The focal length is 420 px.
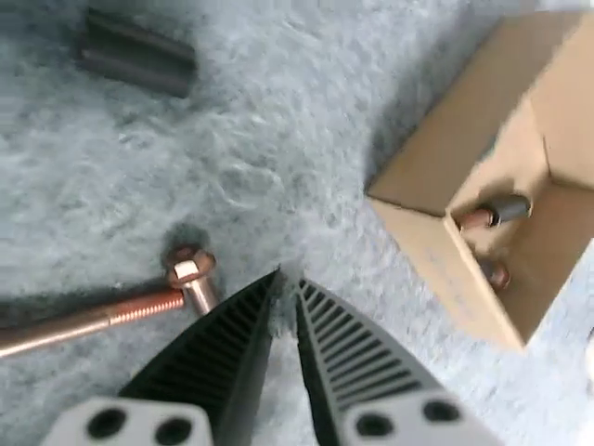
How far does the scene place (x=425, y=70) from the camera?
0.238 metres

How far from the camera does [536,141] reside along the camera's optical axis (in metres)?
0.318

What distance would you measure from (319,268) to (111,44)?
0.465ft

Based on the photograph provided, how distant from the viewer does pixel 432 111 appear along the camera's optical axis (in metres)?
0.237

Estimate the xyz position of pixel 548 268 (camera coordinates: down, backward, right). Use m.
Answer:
(0.032, -0.296, 0.178)

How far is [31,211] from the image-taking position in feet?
0.449

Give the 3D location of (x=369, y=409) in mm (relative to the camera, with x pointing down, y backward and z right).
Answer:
(34, -77, 14)

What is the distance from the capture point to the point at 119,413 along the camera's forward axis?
0.247 feet

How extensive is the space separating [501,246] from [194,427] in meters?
0.304

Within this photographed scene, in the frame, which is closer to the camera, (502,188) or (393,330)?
(393,330)

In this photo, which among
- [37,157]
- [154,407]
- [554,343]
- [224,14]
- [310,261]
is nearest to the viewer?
[154,407]

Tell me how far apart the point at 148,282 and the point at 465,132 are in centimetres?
16.3

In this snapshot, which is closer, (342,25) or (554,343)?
(342,25)

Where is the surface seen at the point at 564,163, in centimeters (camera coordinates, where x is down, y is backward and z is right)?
(-4.6, -31.8, 20.3)

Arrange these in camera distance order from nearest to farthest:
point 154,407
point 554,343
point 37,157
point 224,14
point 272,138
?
1. point 154,407
2. point 37,157
3. point 224,14
4. point 272,138
5. point 554,343

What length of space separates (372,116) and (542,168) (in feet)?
0.625

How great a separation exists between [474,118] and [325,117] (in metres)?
0.076

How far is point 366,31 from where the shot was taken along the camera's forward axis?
0.205m

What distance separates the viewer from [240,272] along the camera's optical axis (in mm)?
193

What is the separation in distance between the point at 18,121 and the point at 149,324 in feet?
0.289

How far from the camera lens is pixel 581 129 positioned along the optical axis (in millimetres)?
284

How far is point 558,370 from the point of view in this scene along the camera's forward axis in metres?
0.521

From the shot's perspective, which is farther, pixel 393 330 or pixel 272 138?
pixel 393 330
